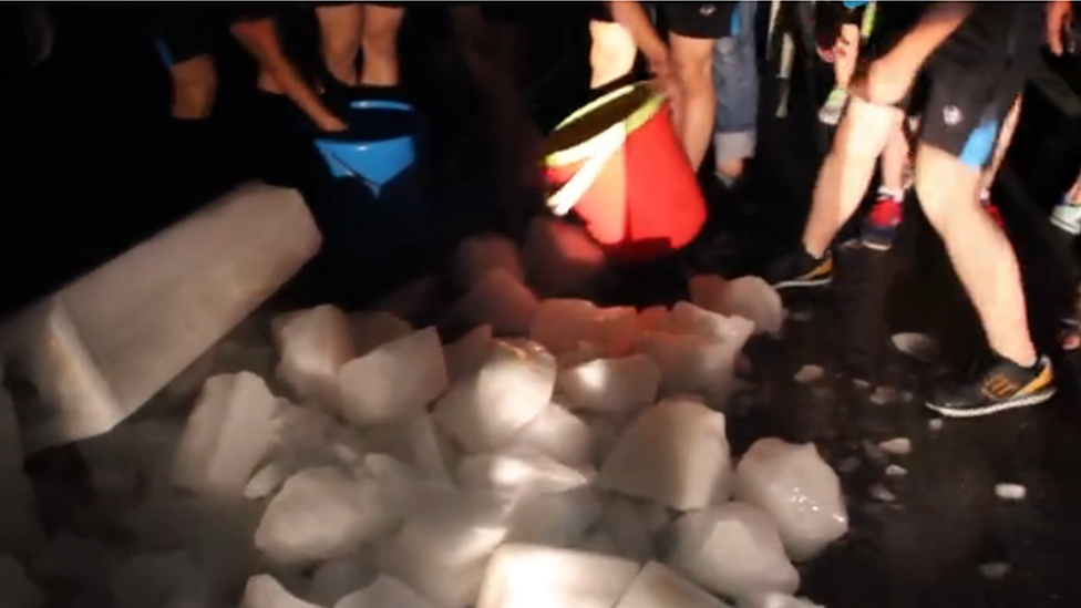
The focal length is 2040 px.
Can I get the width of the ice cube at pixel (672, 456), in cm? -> Approximately 23.0 centimeters.
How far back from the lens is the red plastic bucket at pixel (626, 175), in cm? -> Approximately 428.8 centimeters.
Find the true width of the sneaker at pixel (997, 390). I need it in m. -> It's about 0.094 meters across.
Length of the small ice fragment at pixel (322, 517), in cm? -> Estimated 23.9 centimeters.
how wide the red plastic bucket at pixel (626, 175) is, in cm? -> 35.4 centimeters
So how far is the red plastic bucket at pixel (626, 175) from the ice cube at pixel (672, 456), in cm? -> It comes to 82.2 centimeters.
